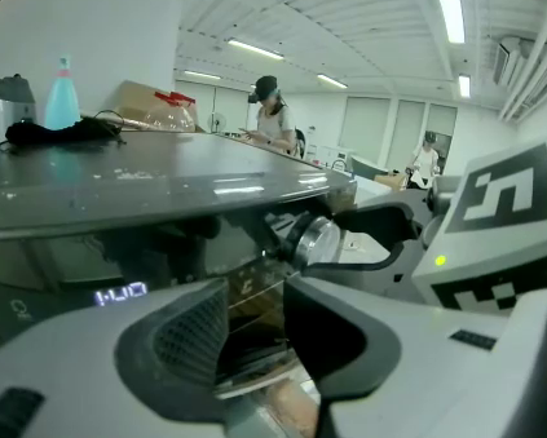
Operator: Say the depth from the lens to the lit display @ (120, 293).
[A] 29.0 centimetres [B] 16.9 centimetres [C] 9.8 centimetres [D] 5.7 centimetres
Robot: [C]
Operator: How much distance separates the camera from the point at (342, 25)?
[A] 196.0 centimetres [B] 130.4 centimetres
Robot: [A]
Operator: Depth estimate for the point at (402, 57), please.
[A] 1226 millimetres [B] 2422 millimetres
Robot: [B]
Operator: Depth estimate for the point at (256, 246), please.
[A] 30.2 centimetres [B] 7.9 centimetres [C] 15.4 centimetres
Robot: [C]
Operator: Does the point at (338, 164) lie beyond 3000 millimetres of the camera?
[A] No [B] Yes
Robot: [B]
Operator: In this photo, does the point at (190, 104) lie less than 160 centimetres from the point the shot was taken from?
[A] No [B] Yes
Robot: [B]
